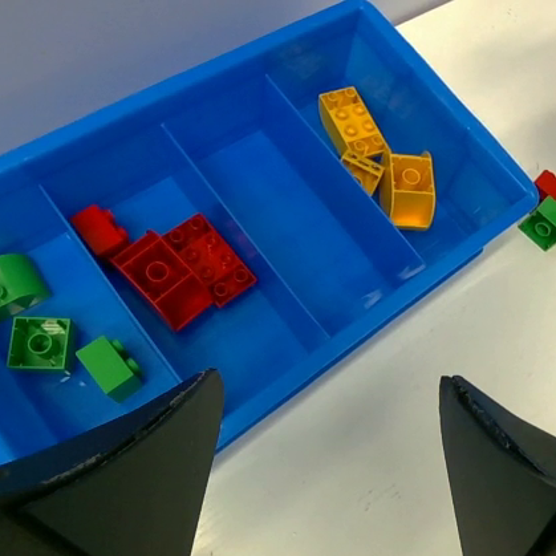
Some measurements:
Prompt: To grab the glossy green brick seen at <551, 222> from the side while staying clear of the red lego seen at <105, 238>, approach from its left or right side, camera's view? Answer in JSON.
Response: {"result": "right"}

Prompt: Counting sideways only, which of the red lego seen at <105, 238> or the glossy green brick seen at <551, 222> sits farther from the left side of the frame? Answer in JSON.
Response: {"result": "the glossy green brick"}

